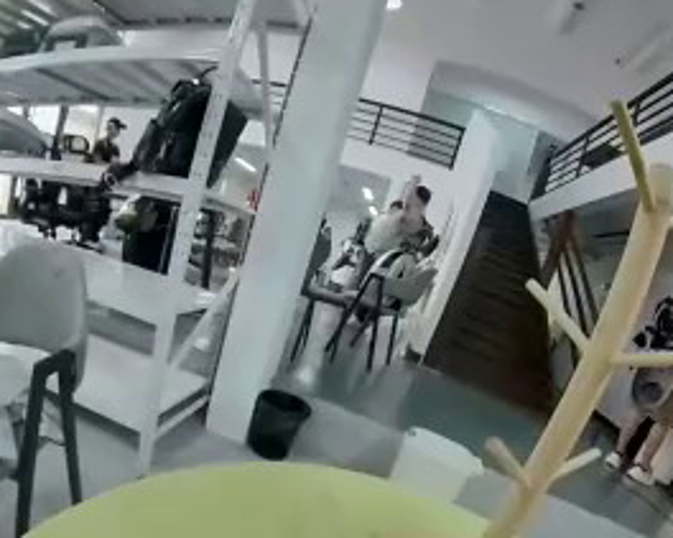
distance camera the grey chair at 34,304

Roughly 0.80 m.

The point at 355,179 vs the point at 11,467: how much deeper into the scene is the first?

7.19 m more distance.

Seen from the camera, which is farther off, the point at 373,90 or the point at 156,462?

That's the point at 373,90.

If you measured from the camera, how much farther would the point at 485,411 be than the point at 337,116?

Something like 1.13 m.

